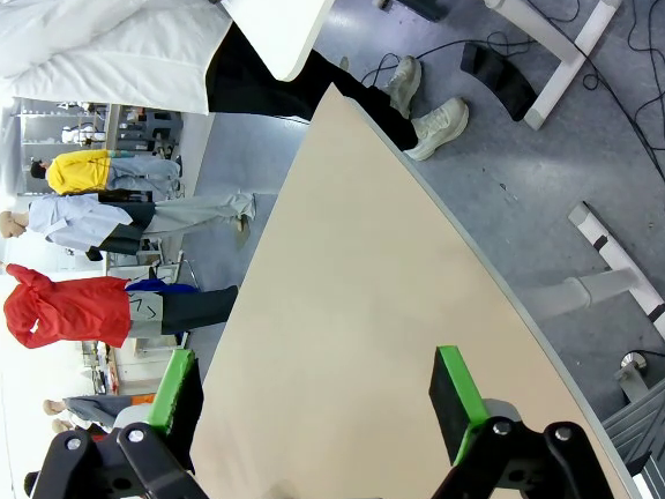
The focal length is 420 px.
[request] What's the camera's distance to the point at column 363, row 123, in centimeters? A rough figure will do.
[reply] 45
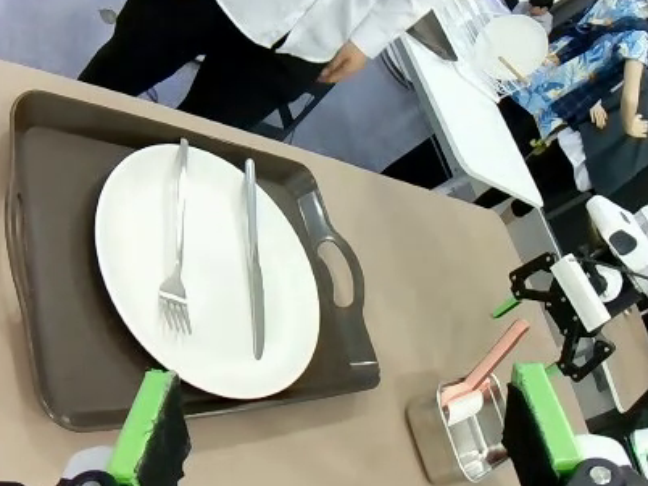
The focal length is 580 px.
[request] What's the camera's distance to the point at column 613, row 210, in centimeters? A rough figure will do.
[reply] 56
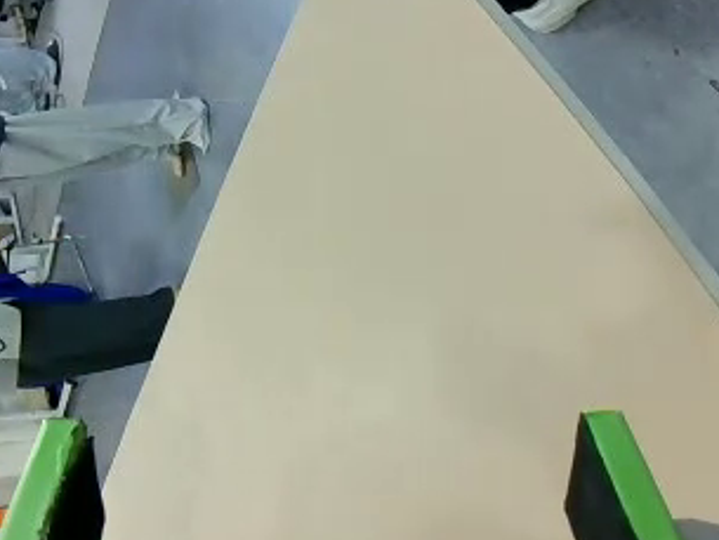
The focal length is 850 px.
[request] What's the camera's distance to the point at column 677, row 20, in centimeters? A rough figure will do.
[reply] 124
